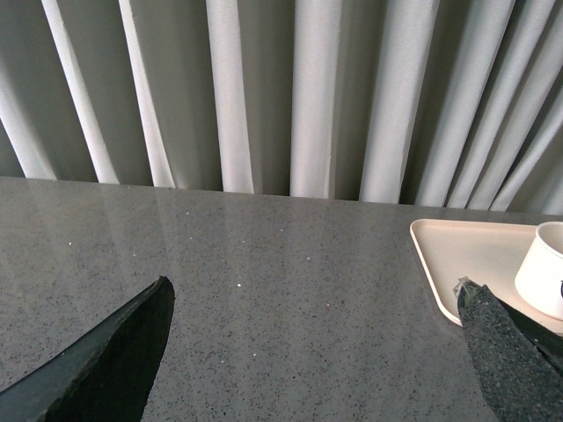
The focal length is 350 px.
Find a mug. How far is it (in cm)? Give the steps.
Position in the image: (538, 280)
Edges: (538, 225), (538, 309)
Apparent size = 309 − 225 = 84 px
Real size ≈ 10.1 cm
Distance = focal length × real size / apparent size = 350 × 10.1 / 84 = 42.1 cm
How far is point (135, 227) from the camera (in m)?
0.572
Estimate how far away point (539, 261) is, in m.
0.391
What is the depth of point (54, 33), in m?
0.533
